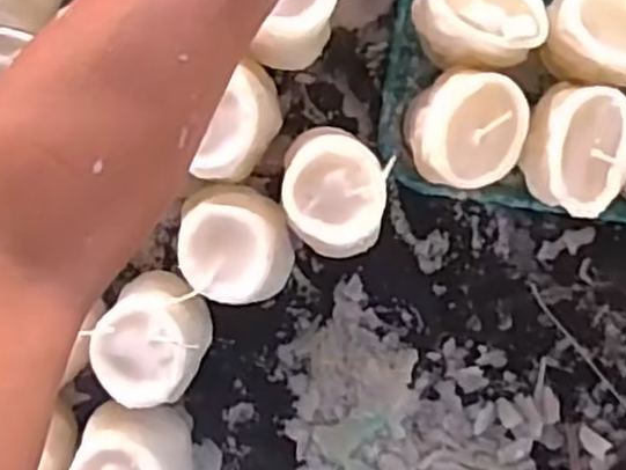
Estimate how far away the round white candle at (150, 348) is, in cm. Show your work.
Endpoints: (191, 290), (109, 396)
Real size ≈ 9.3 cm
Size in the image = √((191 - 109)² + (396 - 290)²) = 134 px
Focal length ≈ 820 px
Depth = focal length · real size / size in the image = 820 · 9.3 / 134 = 56.9 cm
